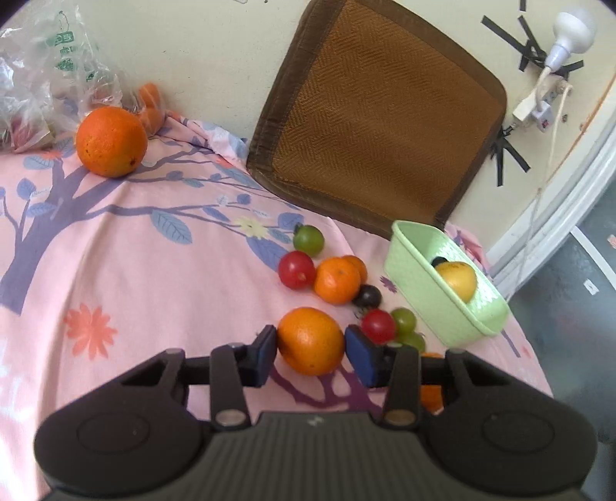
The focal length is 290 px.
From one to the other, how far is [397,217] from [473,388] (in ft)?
1.414

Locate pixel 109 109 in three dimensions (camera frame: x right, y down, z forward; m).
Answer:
(-0.177, -0.134, 0.172)

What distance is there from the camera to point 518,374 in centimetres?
33.1

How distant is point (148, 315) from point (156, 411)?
105 millimetres

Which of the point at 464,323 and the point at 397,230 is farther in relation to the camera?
the point at 397,230

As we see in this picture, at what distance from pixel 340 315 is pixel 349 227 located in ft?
0.549

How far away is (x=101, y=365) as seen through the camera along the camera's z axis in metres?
0.108

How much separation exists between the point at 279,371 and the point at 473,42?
0.514 meters

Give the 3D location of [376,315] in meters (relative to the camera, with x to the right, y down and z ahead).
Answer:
(0.048, 0.039, 0.220)

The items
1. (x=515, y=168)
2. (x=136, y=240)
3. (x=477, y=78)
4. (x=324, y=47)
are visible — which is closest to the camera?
(x=136, y=240)

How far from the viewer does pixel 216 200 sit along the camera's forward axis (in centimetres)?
26.1

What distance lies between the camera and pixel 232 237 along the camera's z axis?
0.234 m

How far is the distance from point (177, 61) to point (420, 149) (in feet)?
1.259

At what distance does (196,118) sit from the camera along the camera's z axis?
0.340 meters

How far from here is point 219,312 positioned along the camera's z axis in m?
0.174

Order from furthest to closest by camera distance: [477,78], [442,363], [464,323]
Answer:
[477,78] → [464,323] → [442,363]

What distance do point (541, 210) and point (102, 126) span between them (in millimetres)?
825

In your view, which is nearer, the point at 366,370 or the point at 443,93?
the point at 366,370

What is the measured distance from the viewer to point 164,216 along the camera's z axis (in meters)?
0.206

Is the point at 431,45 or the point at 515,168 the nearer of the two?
the point at 431,45

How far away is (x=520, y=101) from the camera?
36.8 centimetres

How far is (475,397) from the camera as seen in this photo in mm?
61

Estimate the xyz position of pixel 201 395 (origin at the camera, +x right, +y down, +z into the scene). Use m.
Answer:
(-0.058, 0.067, 0.128)
